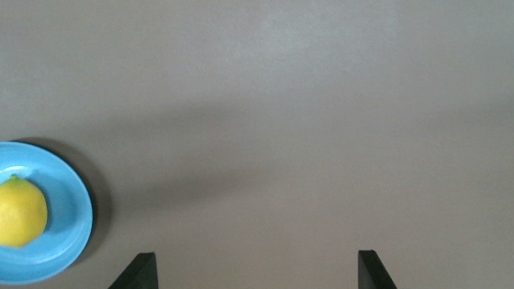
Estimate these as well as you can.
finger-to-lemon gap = 41 centimeters.
